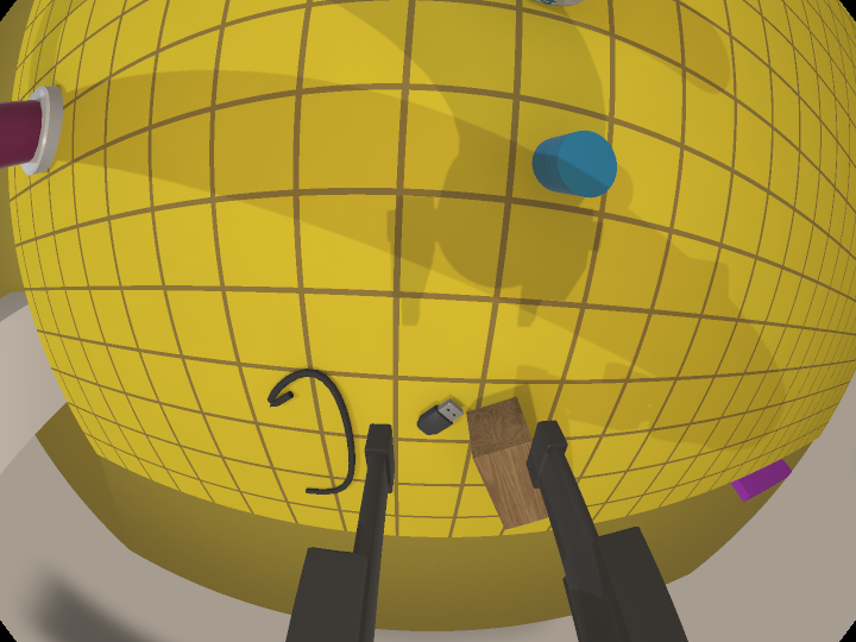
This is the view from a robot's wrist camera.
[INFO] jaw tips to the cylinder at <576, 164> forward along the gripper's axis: 5 cm.
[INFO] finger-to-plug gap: 9 cm.
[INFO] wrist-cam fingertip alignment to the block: Right 3 cm, then down 6 cm.
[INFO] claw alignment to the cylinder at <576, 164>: Right 5 cm, then up 11 cm.
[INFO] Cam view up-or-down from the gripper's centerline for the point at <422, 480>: Down.
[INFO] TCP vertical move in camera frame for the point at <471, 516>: Down.
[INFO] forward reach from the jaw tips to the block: 4 cm.
